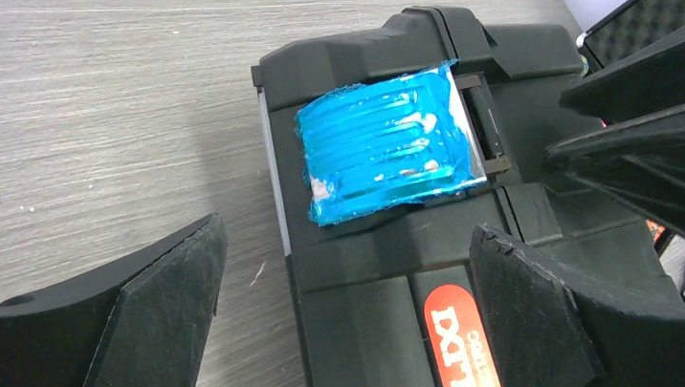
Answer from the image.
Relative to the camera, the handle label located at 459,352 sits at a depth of 186 mm.
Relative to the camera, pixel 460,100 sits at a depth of 209 mm.
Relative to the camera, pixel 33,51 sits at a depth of 358 mm.
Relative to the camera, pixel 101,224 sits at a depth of 328 mm.
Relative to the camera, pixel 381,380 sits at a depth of 185 mm.
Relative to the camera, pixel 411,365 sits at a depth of 186 mm.
